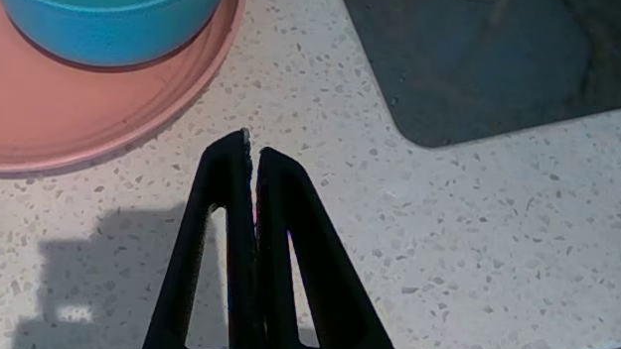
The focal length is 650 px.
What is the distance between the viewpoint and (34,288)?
24.4 cm

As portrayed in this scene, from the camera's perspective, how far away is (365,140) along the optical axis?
30.3 cm

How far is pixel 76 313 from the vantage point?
9.54 inches

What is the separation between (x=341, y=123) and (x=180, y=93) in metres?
0.076

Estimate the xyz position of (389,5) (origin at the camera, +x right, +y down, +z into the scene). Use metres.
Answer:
(0.072, -0.159, 0.637)

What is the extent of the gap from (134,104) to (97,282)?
8.1cm

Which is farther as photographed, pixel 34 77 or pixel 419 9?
pixel 419 9

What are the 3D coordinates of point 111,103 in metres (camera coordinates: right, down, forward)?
(-0.088, -0.032, 0.281)

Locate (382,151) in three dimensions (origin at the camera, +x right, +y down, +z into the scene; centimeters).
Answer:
(3.1, -1.0, 30.2)

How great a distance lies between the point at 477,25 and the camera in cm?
64.3

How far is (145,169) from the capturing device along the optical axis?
0.275 meters

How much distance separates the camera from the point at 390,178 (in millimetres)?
296

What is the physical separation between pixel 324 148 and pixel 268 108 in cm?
3.1

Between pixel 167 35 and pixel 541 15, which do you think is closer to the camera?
pixel 167 35

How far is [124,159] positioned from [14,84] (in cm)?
6.2

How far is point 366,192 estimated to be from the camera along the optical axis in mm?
291

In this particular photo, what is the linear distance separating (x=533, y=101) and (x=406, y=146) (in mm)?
353

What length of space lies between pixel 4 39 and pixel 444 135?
21.0cm

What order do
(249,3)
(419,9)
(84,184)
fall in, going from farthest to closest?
(419,9), (249,3), (84,184)

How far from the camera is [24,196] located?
0.850 ft

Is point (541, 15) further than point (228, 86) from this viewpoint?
Yes

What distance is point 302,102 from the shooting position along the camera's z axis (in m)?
0.305

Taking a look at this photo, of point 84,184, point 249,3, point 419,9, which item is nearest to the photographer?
point 84,184
